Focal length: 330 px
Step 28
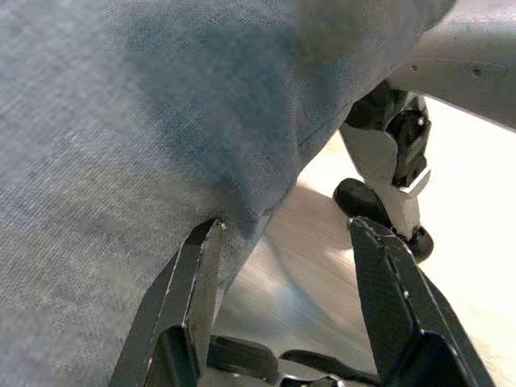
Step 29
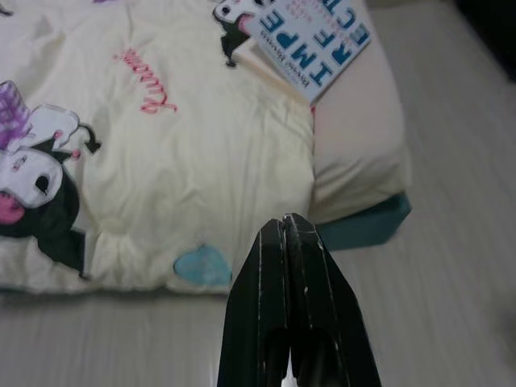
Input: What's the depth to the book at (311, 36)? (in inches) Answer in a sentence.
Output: The book at (311, 36) lies at roughly 17.0 inches from the camera.
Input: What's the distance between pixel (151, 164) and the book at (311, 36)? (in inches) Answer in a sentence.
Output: From pixel (151, 164) to the book at (311, 36) it is 10.5 inches.
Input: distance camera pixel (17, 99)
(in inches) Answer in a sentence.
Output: Pixel (17, 99) is at a depth of 14.9 inches.
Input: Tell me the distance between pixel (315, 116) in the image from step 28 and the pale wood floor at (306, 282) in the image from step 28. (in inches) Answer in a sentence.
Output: In the real scene, pixel (315, 116) in the image from step 28 and the pale wood floor at (306, 282) in the image from step 28 are separated by 20.2 inches, point to point.
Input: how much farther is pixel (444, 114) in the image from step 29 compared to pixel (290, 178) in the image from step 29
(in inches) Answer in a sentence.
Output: Relative to pixel (290, 178) in the image from step 29, pixel (444, 114) in the image from step 29 is further back by 21.6 inches.
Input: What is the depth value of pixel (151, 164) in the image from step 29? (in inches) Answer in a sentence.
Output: From the lens, pixel (151, 164) in the image from step 29 is about 14.2 inches away.
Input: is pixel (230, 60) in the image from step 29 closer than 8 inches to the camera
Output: nope
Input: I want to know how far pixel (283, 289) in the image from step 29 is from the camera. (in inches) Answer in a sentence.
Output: Pixel (283, 289) in the image from step 29 lies at roughly 2.9 inches from the camera.
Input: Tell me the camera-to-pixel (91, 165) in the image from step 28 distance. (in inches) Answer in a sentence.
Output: Looking through the camera, pixel (91, 165) in the image from step 28 is about 3.4 inches away.
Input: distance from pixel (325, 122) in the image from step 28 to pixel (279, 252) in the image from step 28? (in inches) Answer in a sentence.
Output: The Euclidean distance from pixel (325, 122) in the image from step 28 to pixel (279, 252) in the image from step 28 measures 20.2 inches.
